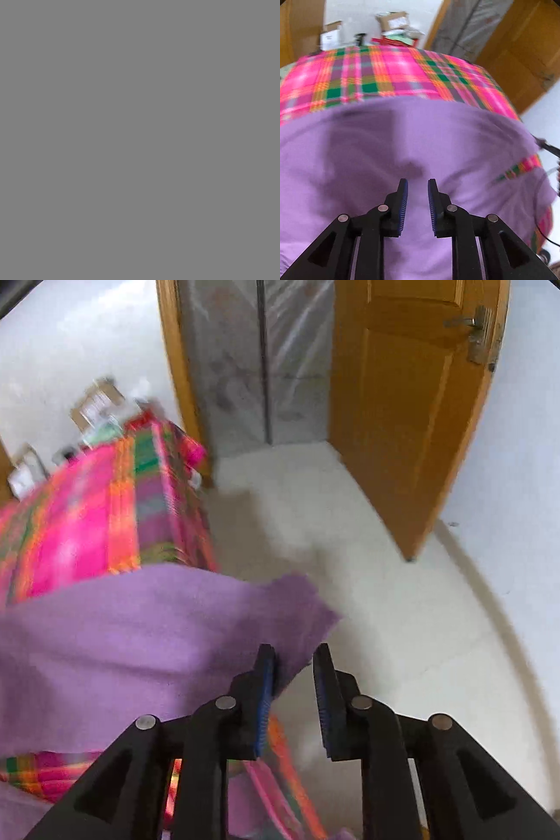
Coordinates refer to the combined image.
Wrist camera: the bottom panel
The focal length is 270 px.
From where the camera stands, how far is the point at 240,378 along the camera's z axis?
3.855 feet

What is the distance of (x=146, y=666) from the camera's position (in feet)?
0.431

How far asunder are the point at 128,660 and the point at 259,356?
1494 mm

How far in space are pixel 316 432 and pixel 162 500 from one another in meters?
1.588

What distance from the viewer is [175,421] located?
3.369ft

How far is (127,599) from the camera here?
15.3 centimetres

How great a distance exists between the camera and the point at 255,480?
1.402 meters

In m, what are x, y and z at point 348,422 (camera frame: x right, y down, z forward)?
(0.351, -0.739, 1.239)

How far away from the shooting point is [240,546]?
1.132 m

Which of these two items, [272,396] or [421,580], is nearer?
[421,580]

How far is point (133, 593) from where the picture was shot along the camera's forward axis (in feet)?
0.511

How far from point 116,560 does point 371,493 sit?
1228mm

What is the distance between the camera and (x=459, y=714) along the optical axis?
0.632 m

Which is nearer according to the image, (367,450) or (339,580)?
(339,580)

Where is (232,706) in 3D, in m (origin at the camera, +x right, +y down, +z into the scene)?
(-0.015, 0.044, 0.071)

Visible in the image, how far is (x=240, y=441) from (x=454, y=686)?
164.2 cm

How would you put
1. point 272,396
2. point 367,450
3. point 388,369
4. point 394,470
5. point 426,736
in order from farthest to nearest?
point 272,396, point 367,450, point 394,470, point 388,369, point 426,736

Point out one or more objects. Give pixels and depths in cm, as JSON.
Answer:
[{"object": "wooden door", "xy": [401, 408], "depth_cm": 77.7}]
